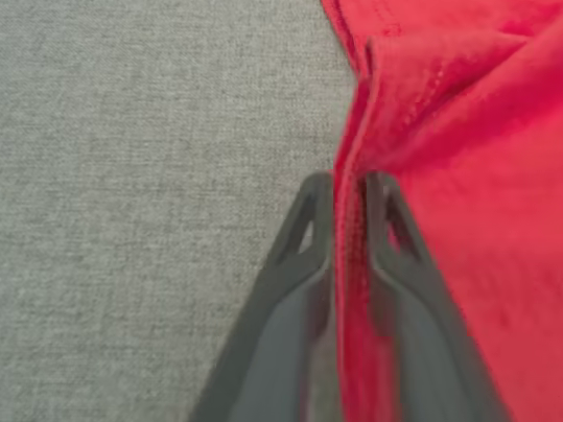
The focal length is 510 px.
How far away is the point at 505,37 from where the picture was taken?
0.487 feet

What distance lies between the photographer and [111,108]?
0.503 feet

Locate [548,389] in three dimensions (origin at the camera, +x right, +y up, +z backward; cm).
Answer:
(5.9, -3.9, -11.0)

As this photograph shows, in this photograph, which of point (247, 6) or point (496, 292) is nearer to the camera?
point (496, 292)

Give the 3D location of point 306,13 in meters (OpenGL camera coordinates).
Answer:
(0.009, 0.070, -0.174)

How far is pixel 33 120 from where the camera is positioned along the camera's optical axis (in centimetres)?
15.2

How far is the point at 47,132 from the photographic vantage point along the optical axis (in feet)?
0.490

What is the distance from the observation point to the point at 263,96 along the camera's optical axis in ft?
0.503

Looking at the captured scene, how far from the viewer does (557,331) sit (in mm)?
115

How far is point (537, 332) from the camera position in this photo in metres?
0.115

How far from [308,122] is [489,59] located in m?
0.059

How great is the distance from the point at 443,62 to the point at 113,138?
0.316 feet

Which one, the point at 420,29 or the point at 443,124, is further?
the point at 420,29

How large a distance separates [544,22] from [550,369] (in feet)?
0.392

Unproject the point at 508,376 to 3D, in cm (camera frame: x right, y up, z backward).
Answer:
(5.0, -3.6, -11.1)

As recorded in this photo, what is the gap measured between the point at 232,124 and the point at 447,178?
6.3cm

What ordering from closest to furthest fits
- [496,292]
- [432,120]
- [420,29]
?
[496,292], [432,120], [420,29]

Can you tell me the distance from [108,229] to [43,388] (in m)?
0.038

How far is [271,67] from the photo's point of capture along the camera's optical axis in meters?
0.160

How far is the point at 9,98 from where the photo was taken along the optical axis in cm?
15.7

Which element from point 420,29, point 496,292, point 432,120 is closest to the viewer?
point 496,292

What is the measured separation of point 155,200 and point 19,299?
0.038 m

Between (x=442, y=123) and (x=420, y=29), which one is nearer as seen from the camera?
(x=442, y=123)
